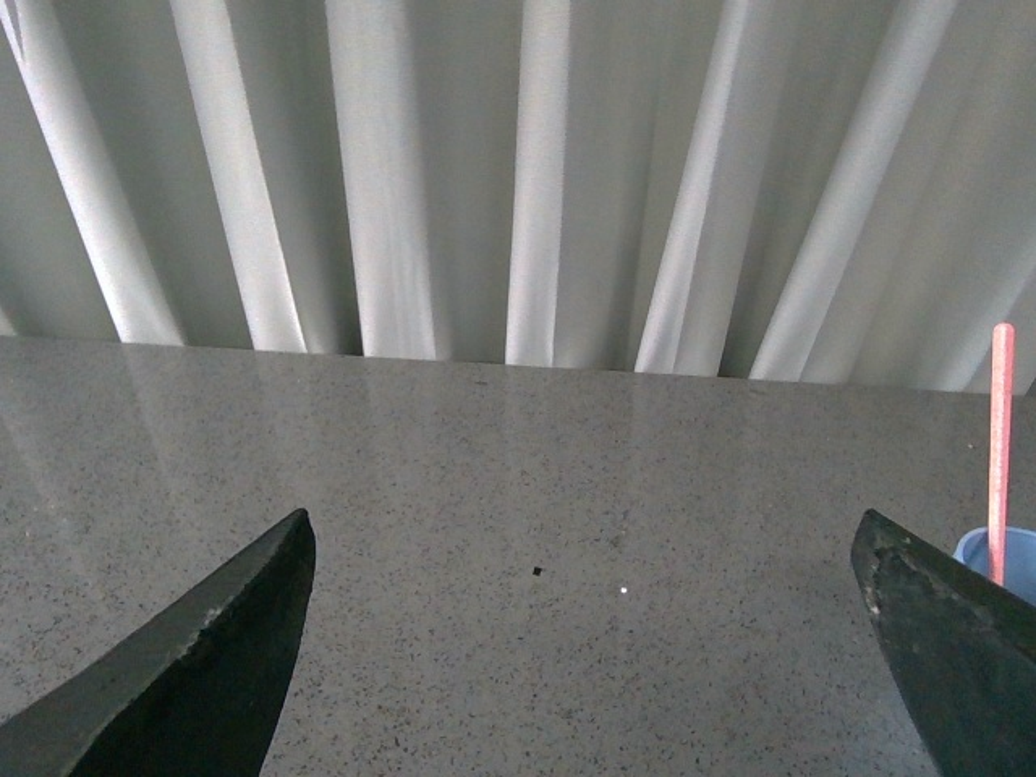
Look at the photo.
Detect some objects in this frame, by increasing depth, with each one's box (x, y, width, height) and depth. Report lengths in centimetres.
1. blue cup: [953, 526, 83, 79], 33.5 cm
2. white curtain: [0, 0, 1036, 392], 54.4 cm

